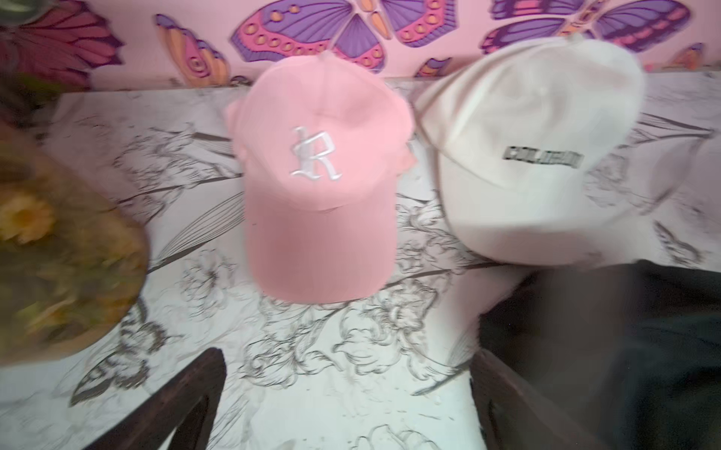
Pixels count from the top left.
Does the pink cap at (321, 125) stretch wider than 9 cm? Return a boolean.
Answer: true
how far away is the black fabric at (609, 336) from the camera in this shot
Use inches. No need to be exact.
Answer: Depth: 7 in.
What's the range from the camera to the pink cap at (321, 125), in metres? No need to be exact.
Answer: That's 0.20 m.
